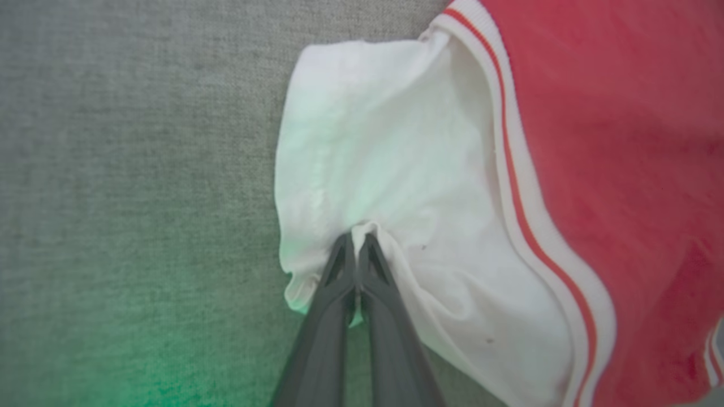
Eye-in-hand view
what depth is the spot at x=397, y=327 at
~6.3 cm

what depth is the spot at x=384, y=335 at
~6.3 cm

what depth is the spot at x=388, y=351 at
~5.9 cm

